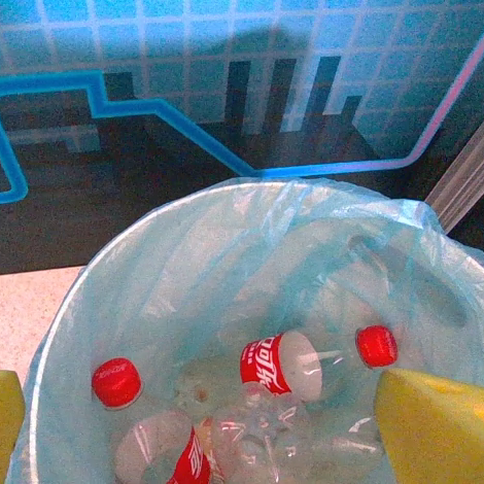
How much does the wrist need to advance for the fingertips to be even with the red cap at column 115, row 378 in centimetres?
Answer:
Approximately 12.9 cm.
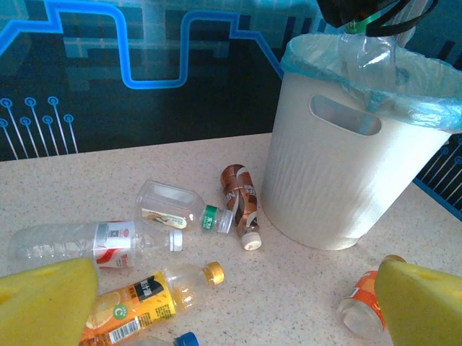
How much does the wrist need to advance for the fingertips to be even with the brown bottle at column 236, row 180 in centimetres?
Answer:
Approximately 39.5 cm.
